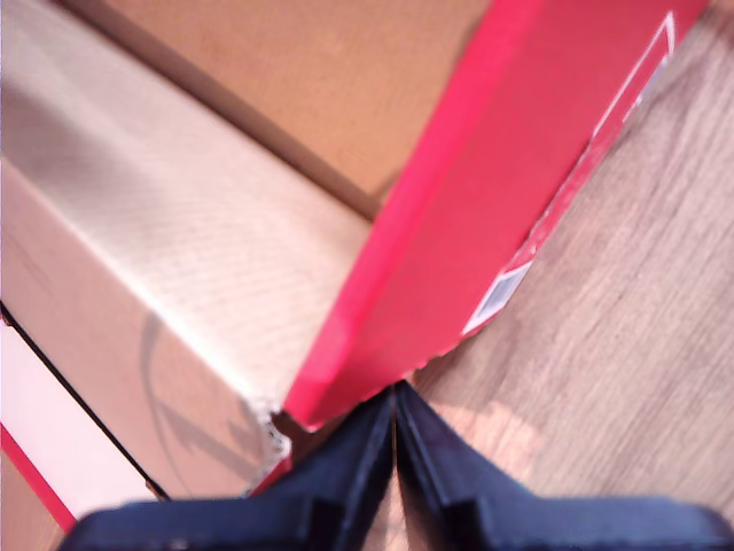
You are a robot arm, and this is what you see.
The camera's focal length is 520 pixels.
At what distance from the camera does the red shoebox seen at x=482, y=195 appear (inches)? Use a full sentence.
The distance from the camera to the red shoebox seen at x=482, y=195 is 3.5in.
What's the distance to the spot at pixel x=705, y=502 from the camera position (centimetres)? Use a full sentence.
The z-distance from the camera to the spot at pixel x=705, y=502 is 15.7cm.
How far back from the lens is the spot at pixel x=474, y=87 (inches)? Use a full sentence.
From where the picture was taken, the spot at pixel x=474, y=87 is about 2.8in away.
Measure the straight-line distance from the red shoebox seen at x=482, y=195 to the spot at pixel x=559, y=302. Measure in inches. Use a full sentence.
The straight-line distance between the red shoebox seen at x=482, y=195 and the spot at pixel x=559, y=302 is 3.7in.
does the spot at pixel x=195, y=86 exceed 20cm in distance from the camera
yes
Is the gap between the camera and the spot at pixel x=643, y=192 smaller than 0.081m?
no
